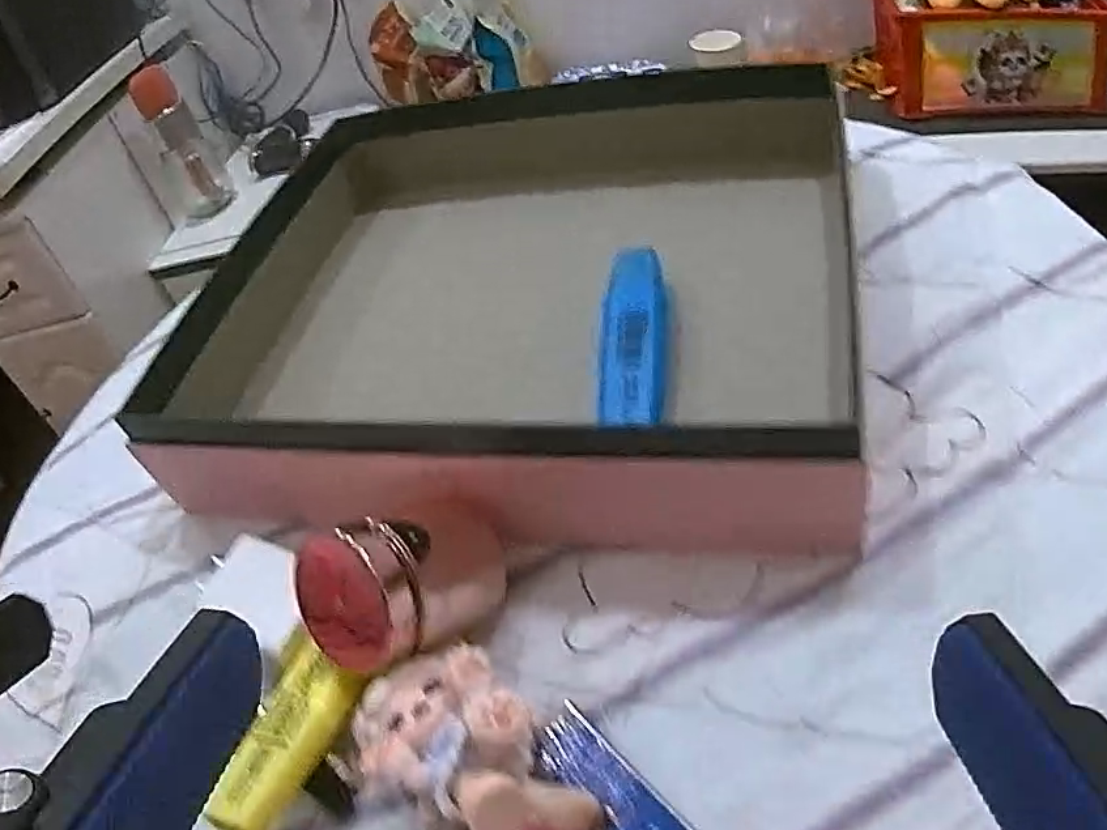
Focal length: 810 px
[request] If a sorter got both items wrong, which would it have put in the 'large' bin: the rose-gold cylinder at (x=384, y=591) or the shallow box at (x=392, y=337)?
[reply] The rose-gold cylinder.
[request] Does the shallow box at (x=392, y=337) need a bigger clear spot on the shelf than the rose-gold cylinder at (x=384, y=591) before the robot sets it down?
[reply] Yes.
